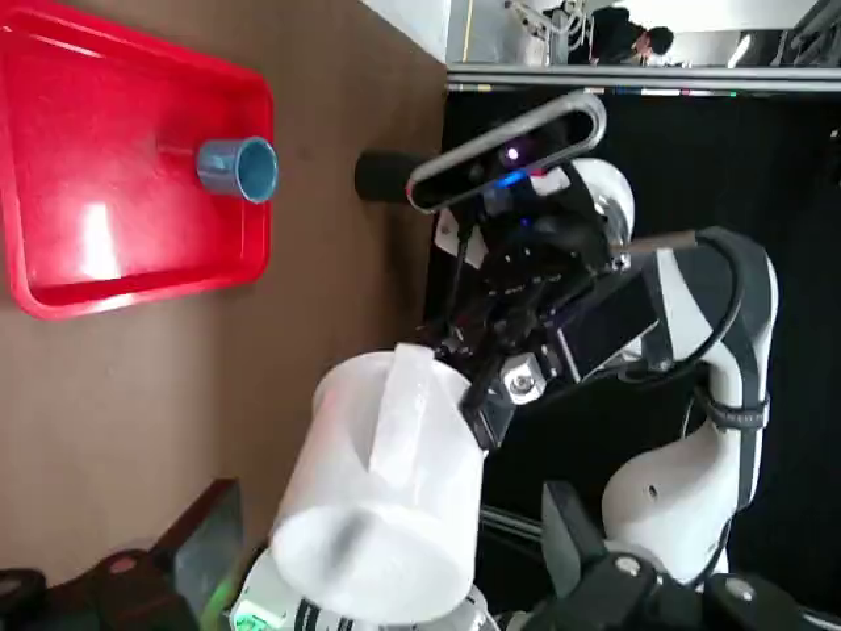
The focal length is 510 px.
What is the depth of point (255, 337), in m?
0.779
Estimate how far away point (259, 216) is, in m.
0.712
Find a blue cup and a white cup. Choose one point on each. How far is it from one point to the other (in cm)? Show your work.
Blue cup: pixel (234, 167), depth ~ 59.8 cm
White cup: pixel (377, 522), depth ~ 20.6 cm
Difference in the image plane ~ 33.3 cm
Depth difference = 59.8 - 20.6 = 39.2 cm
Straight-line distance = sqrt(difference in the image plane**2 + depth difference**2) = sqrt(33.3**2 + 39.2**2) = 51.4 cm
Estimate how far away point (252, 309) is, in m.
0.765
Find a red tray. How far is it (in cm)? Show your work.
Location: (114, 226)
Edge pixels: (136, 33), (136, 303)
Apparent span = 303 - 33 = 270 px
Real span ~ 26.8 cm
Depth = focal length * real span / apparent span = 510 * 26.8 / 270 = 50.6 cm
